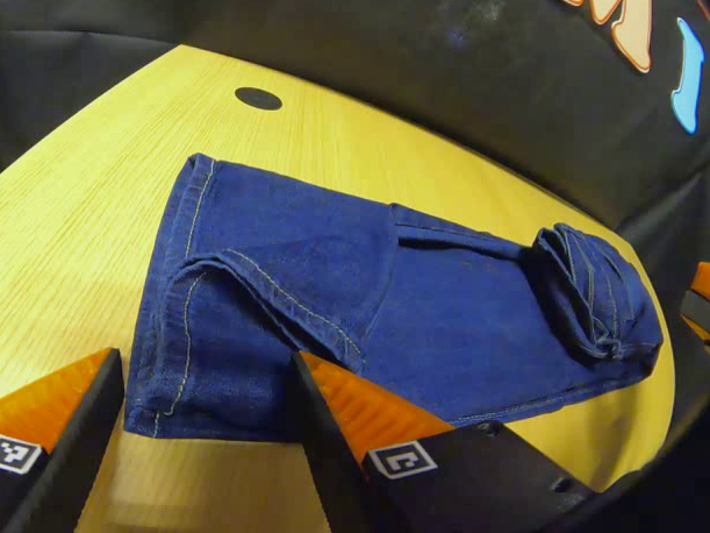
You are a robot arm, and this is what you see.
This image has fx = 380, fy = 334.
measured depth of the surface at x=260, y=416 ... 14.5 cm
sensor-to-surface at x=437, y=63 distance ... 43.3 cm
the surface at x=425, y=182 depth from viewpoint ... 40.1 cm
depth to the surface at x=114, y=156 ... 20.5 cm
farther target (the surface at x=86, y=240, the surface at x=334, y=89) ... the surface at x=334, y=89
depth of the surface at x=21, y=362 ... 10.5 cm
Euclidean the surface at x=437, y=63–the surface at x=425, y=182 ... 20.4 cm
